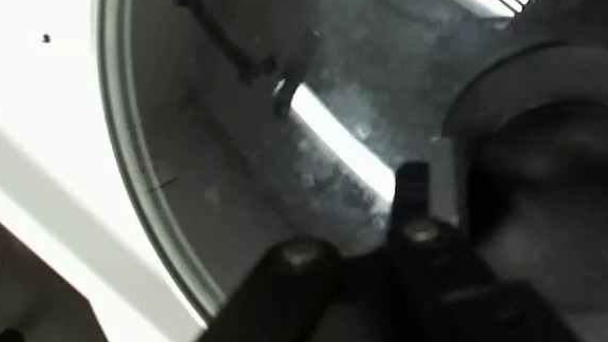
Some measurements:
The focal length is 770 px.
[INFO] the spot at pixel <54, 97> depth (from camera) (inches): 14.4
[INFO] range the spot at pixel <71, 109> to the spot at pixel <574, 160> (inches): 10.6
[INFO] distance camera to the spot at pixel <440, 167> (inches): 5.8
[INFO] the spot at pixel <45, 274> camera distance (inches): 60.2
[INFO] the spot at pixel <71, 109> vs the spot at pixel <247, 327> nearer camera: spot at pixel <247, 327>
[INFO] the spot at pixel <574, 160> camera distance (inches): 5.8
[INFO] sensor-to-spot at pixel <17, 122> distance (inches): 14.8
